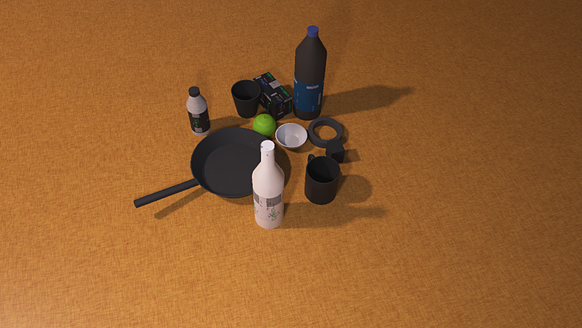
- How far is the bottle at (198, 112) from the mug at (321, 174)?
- around 0.39 m
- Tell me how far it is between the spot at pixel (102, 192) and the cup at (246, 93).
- around 0.51 m
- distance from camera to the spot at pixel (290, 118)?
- around 1.49 m
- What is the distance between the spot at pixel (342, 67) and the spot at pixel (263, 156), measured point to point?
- around 0.70 m
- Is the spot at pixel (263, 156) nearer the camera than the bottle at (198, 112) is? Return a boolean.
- true
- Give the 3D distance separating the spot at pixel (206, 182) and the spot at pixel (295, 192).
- around 0.25 m
